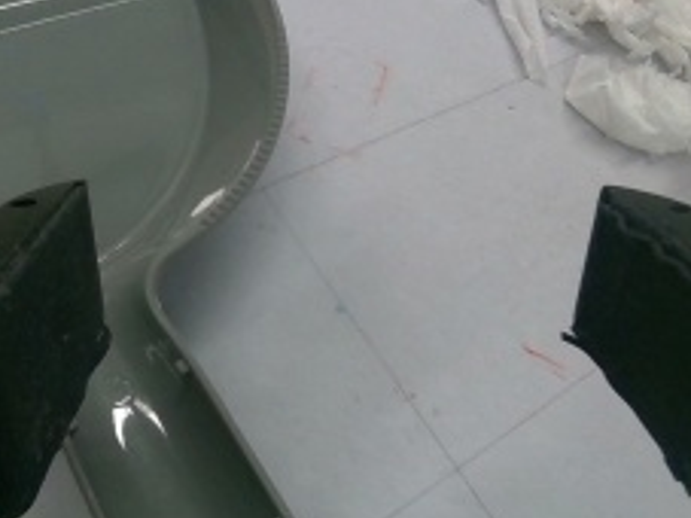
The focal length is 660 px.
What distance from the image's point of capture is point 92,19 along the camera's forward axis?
0.659 ft

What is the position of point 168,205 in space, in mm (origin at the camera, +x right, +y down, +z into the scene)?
(-47, -14, 175)

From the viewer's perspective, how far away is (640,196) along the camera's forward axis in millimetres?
101

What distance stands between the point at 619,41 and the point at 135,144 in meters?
0.174

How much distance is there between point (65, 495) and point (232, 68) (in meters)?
0.131

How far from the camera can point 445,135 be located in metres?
0.211

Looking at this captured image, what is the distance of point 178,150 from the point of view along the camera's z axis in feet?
0.605

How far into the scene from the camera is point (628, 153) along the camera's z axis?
0.742 ft

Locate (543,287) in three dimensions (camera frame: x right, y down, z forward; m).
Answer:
(0.055, 0.008, 0.191)

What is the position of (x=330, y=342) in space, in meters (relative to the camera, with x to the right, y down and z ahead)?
(-0.004, 0.021, 0.167)

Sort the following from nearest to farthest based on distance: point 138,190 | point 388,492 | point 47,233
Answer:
point 47,233 < point 388,492 < point 138,190

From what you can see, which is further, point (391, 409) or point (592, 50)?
point (592, 50)

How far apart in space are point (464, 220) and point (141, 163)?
0.306ft

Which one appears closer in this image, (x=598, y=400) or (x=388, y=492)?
(x=388, y=492)

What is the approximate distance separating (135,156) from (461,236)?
0.094 metres

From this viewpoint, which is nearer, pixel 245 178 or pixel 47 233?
pixel 47 233

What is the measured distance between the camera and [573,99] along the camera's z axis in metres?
0.229

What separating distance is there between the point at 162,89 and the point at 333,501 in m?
0.125

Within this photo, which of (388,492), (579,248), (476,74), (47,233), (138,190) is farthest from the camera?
(476,74)

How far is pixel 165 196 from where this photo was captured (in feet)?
0.579

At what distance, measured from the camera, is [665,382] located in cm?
8.8

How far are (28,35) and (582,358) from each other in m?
0.184

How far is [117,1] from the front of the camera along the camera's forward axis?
207 mm
